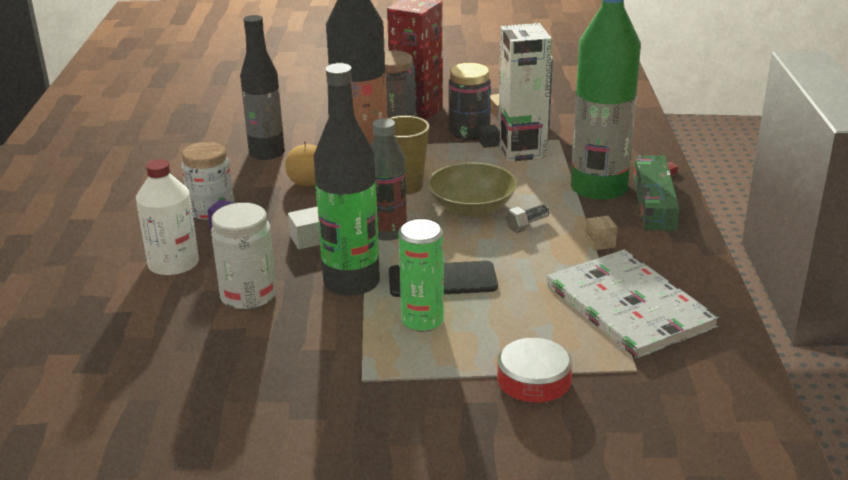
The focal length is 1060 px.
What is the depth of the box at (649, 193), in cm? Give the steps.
Physical span ≈ 5.3 cm
Edges: (637, 196), (673, 189)
Span in pixels = √((673 − 637)² + (196 − 189)²) = 37 px
Depth = focal length × physical span ÷ span in pixels = 1060 × 5.3 ÷ 37 = 151.8 cm
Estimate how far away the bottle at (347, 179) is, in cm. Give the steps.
Physical span ≈ 7.3 cm
Edges: (315, 182), (374, 177)
Span in pixels = √((374 − 315)² + (182 − 177)²) = 59 px
Depth = focal length × physical span ÷ span in pixels = 1060 × 7.3 ÷ 59 = 131.2 cm
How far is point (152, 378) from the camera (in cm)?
124.4
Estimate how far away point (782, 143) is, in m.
2.760
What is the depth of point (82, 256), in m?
1.484
